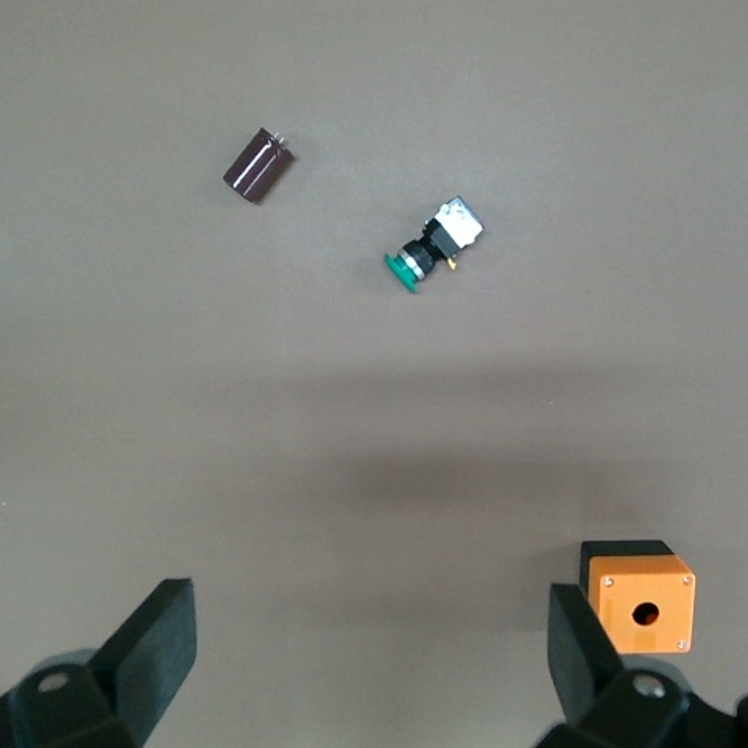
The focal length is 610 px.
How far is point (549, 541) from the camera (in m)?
0.545
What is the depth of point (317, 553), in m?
0.550
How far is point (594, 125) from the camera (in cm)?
48.0
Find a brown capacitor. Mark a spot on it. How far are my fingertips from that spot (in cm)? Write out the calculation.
Where the fingertips would meet: at (377, 596), depth ~ 16.4 cm
Brown capacitor: at (265, 156), depth ~ 46.6 cm
Ahead = object depth - fingertip depth = 46.6 - 16.4 = 30.2 cm
Right of the fingertips ~ -10.6 cm
Down from the fingertips ~ -23.0 cm
Total distance = sqrt(ahead**2 + right**2 + down**2) = sqrt(30.2**2 + (-10.6)**2 + (-23.0)**2) = 39.4 cm
